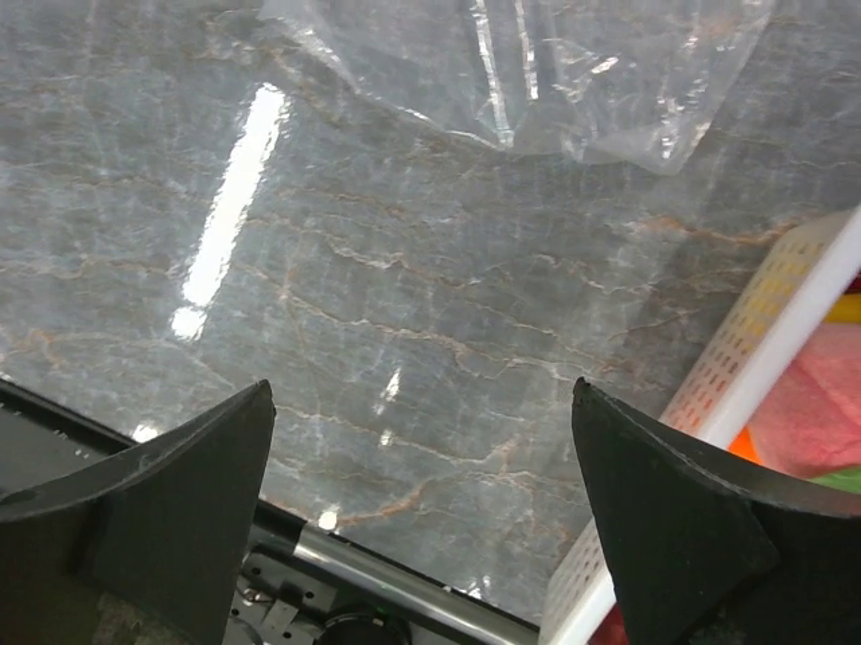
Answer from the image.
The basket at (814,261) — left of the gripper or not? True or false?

False.

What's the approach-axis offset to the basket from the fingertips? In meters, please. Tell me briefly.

0.067 metres forward.

